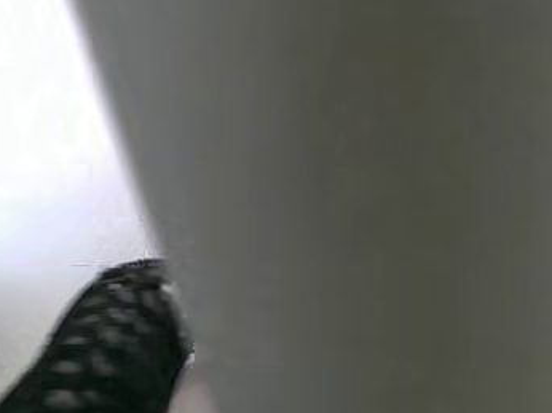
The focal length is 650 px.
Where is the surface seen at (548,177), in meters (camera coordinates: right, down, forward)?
(0.020, -0.002, 0.046)

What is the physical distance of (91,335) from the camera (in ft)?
0.24

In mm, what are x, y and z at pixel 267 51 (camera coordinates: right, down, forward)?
(-1, -11, 44)

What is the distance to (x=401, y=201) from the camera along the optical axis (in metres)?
0.05

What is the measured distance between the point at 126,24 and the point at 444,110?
25mm

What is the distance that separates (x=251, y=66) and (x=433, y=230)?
1.8cm

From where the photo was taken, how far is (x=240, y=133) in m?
0.05

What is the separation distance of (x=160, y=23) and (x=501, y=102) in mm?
25

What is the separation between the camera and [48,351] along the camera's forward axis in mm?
73

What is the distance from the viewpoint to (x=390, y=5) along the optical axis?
0.04m

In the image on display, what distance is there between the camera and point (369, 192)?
0.05 meters

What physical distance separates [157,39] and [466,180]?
2.5 cm

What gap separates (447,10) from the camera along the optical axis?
41 mm

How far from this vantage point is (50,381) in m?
0.07

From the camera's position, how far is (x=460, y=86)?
43 millimetres

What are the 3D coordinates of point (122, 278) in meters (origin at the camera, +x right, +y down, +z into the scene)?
(-0.021, 0.010, 0.089)
